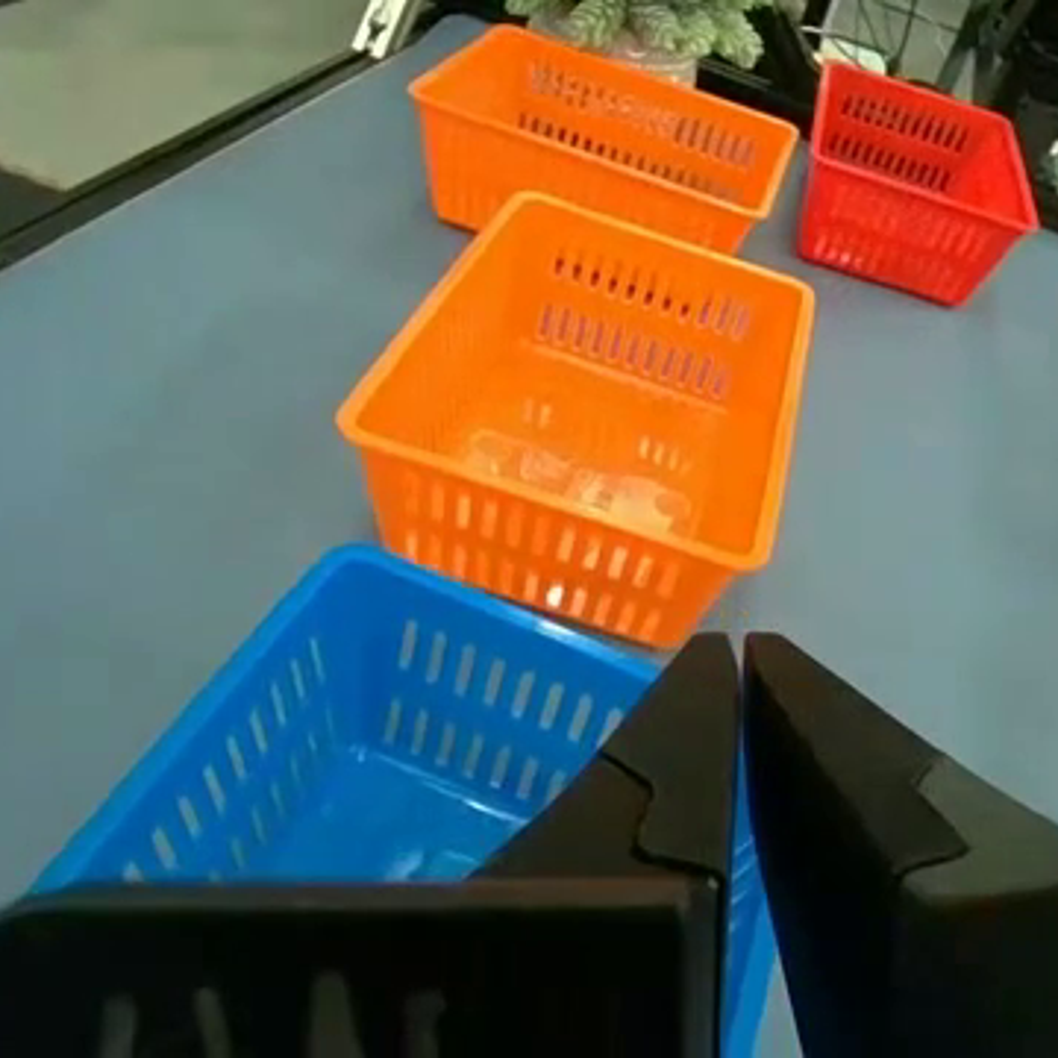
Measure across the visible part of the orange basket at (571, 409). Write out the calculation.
True size ≈ 11.0 cm
Edges: (387, 351), (783, 483)
Size in pixels = √((783 - 387)² + (483 - 351)²) = 417 px
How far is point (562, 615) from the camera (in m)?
0.28
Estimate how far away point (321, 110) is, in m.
0.46
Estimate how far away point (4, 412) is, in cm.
28.1
